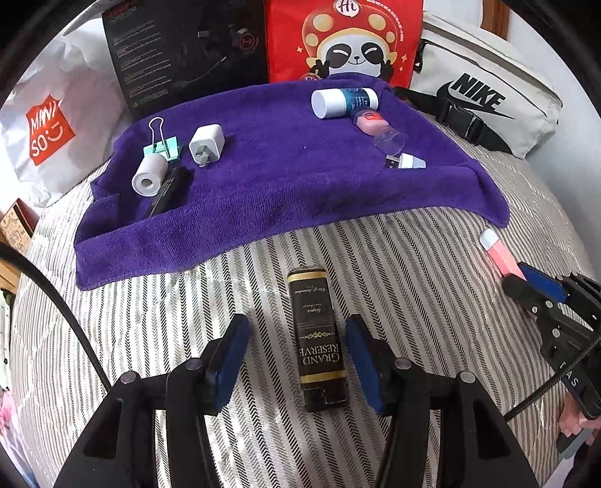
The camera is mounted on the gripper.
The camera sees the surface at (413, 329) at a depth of 4.7in.
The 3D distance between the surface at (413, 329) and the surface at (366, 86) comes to 11.5in.
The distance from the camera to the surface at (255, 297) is 5.3in.
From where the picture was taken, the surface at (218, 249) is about 5.6in away.
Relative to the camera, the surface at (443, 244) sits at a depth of 5.9in.
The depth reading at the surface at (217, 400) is 2.5in.
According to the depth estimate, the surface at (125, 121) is 8.9in from the camera.
